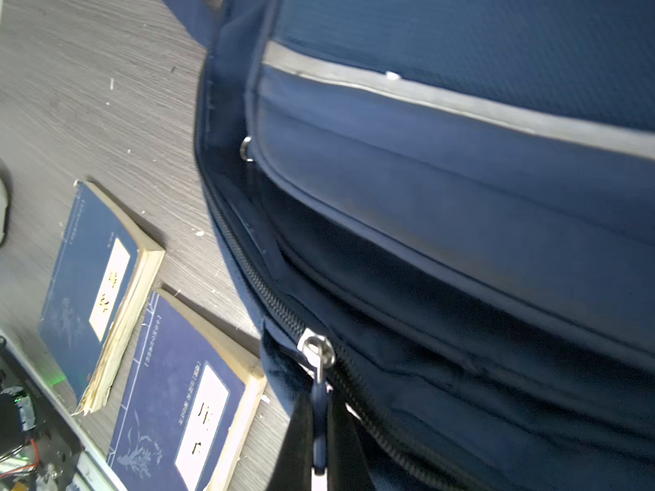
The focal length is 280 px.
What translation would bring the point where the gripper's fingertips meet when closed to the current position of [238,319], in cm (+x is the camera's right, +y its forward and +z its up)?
(-7.2, 12.9, -0.5)

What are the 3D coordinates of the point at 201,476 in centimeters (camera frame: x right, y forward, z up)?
(-9.7, 21.1, -16.6)

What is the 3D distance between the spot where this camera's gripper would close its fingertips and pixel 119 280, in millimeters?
243

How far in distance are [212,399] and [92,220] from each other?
0.685 ft

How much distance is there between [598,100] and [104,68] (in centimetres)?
38.2

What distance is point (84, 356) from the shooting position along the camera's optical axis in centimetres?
27.7

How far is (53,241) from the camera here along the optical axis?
32.0 centimetres

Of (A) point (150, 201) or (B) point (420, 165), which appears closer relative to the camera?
(B) point (420, 165)

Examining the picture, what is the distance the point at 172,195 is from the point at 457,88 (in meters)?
0.242

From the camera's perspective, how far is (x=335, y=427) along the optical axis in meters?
0.074

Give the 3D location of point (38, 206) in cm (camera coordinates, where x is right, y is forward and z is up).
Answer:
(-35.0, 33.1, 4.4)

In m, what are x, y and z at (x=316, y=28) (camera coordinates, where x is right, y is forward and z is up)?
(-0.004, 0.100, 0.073)

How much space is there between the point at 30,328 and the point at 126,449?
0.721 feet

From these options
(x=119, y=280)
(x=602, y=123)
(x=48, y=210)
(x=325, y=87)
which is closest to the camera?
(x=602, y=123)

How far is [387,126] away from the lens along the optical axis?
0.291 ft

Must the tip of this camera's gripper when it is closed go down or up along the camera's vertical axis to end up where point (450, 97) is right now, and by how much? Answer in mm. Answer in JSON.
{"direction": "up", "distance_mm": 91}

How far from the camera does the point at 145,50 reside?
0.830 feet

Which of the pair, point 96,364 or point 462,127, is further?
point 96,364

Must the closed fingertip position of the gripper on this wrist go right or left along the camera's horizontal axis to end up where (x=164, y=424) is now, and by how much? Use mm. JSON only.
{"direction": "left", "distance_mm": 141}

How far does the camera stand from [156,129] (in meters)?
0.251

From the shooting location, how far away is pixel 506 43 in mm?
74

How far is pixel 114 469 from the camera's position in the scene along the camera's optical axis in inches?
10.58

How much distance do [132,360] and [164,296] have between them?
0.234 feet

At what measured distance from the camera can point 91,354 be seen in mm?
270

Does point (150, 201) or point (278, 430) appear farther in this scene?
point (150, 201)

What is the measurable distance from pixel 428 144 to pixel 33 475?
21.05 inches

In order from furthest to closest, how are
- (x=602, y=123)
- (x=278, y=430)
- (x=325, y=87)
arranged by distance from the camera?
(x=278, y=430)
(x=325, y=87)
(x=602, y=123)
